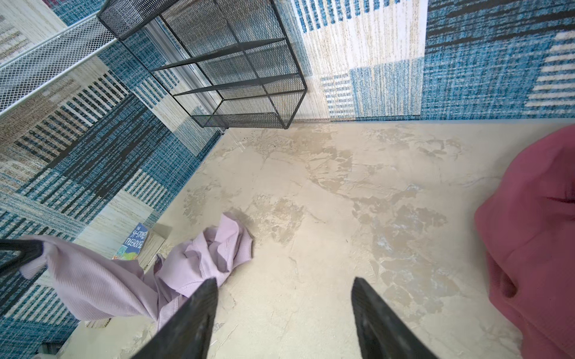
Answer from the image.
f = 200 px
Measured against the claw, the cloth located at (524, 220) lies right.
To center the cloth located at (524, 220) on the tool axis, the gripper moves 24.7cm right and 4.2cm down.
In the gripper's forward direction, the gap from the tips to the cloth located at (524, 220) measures 10.1cm.
